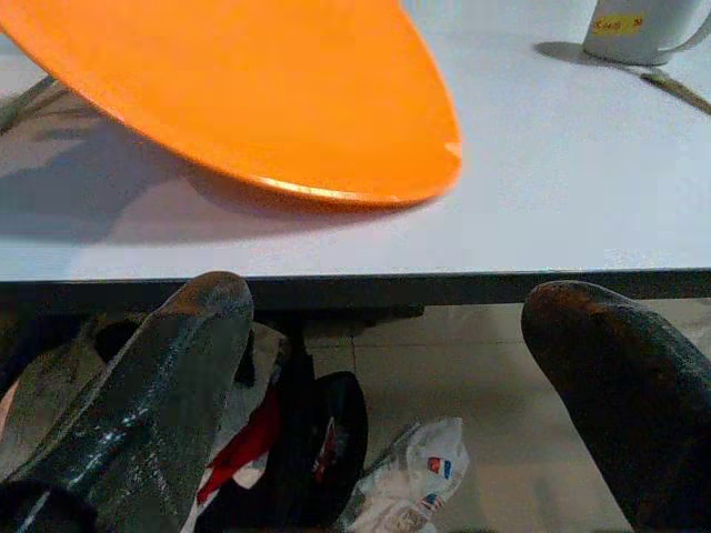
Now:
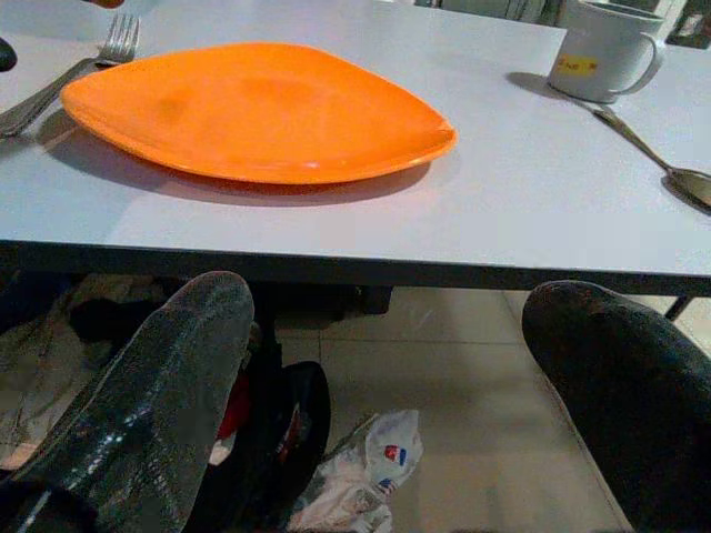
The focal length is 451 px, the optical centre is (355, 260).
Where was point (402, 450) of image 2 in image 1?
[447, 462]
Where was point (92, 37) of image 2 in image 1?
hidden
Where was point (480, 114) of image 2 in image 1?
[505, 90]
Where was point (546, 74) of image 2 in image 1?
[580, 41]
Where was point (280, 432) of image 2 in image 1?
[315, 448]
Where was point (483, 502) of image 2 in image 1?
[539, 517]
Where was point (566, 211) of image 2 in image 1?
[620, 194]
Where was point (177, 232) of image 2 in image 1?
[126, 256]
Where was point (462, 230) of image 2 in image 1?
[487, 228]
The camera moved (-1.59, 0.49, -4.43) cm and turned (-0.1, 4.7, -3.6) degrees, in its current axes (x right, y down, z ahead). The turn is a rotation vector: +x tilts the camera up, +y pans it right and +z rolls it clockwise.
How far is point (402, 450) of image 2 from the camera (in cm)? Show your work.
Same point in image 1: (447, 462)
Lens distortion: small
With the camera's turn undone = (447, 462) rotated by (0.1, -4.7, 3.6) degrees = (396, 463)
Parallax in y = 463 − 450 = 13 px
Pixels from centre = 463 − 260 = 203 px
Depth = (focal length × move down − pixels from centre × move ahead) / parallax = (451 × 0.49 − 203 × (-4.43)) / 13 = (220.99 − (-899.29)) / 13 = 1120.28 / 13 = 86.2 cm
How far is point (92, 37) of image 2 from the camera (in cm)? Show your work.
Same point in image 1: hidden, so can't triangulate
Depth by eye ≈ 38.9 cm
